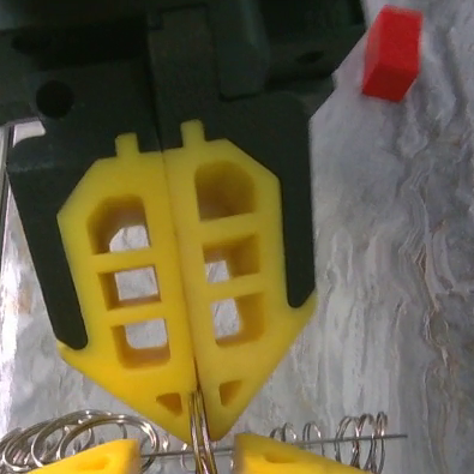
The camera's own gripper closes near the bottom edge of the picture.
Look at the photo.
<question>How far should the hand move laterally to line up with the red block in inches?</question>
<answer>right by 5.6 inches</answer>
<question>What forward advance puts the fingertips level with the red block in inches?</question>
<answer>11.1 inches</answer>
